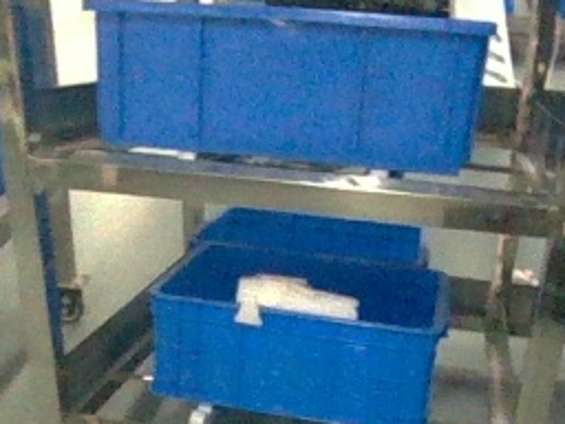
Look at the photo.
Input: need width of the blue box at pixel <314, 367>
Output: About 40.5 centimeters
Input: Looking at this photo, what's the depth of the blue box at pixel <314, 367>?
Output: About 128.6 centimeters
